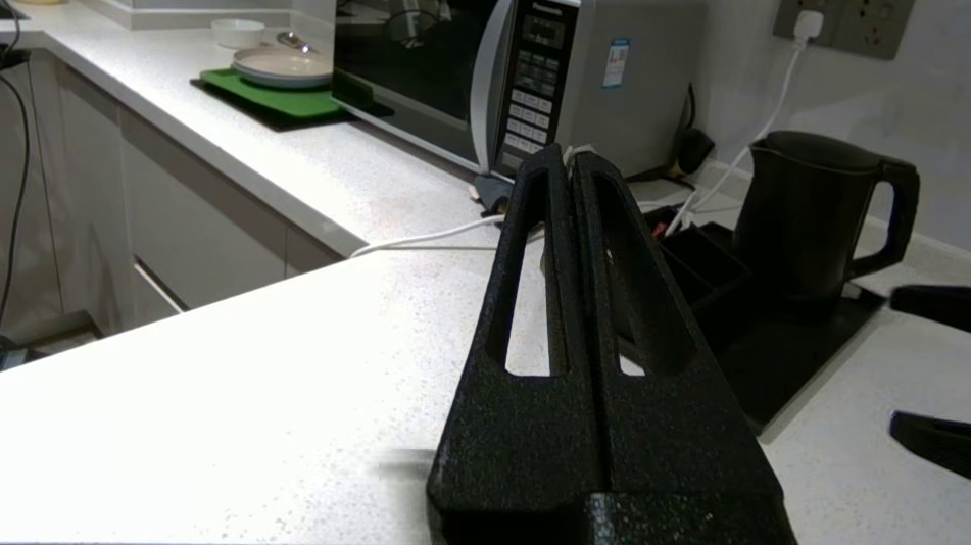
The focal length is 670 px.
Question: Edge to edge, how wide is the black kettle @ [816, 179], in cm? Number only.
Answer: 18

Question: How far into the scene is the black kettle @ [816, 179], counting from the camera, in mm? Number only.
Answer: 694

